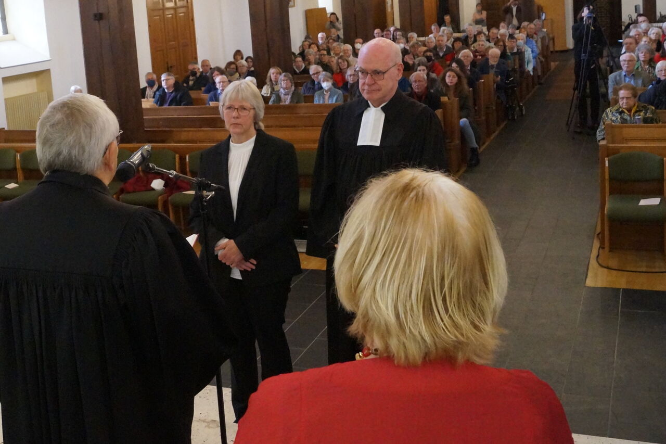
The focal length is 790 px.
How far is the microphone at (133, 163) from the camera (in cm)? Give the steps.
Edge pixels: (115, 176), (151, 148)
Actual size across the line of sight ≈ 13.4 cm
Apparent size = √((151 - 115)² + (176 - 148)²) = 46 px
Depth = focal length × actual size / apparent size = 790 × 13.4 / 46 = 230.1 cm
